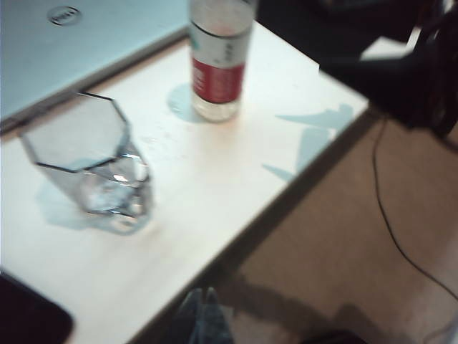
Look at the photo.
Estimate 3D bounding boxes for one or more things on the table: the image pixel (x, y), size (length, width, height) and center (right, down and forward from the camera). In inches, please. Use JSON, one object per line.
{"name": "clear glass cup", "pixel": [82, 144], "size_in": [4.0, 3.0, 4.0], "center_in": [-4.8, 0.0, 12.0]}

